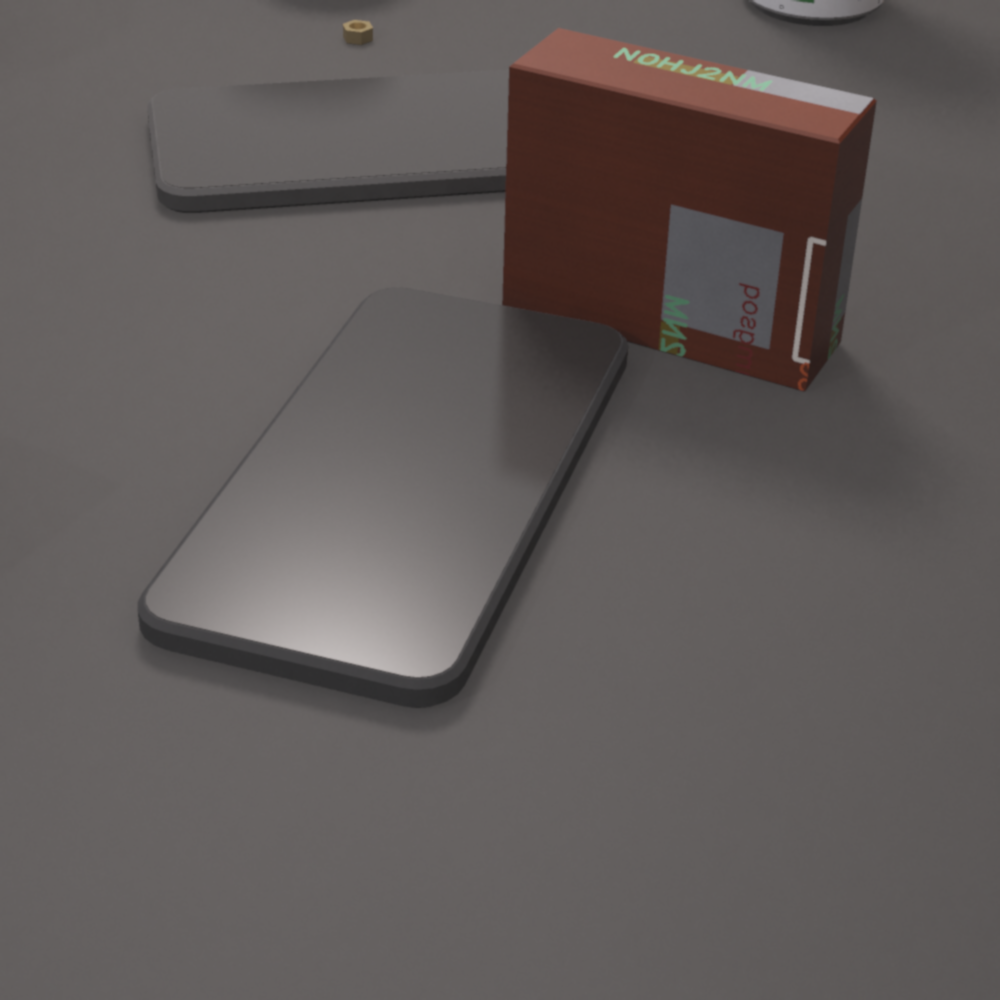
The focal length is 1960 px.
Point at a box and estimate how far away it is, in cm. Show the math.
Location: (684, 203)
Edge pixels: (506, 170), (854, 248)
Size in pixels = √((854 - 506)² + (248 - 170)²) = 357 px
Actual size ≈ 9.4 cm
Depth = focal length · actual size / size in pixels = 1960 · 9.4 / 357 = 51.6 cm
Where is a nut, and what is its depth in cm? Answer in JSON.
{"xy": [357, 32], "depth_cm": 68.8}
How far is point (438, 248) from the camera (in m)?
0.573
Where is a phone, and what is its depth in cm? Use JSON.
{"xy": [391, 499], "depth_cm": 45.8}
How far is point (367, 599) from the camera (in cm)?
42.8
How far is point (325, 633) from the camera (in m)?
0.418
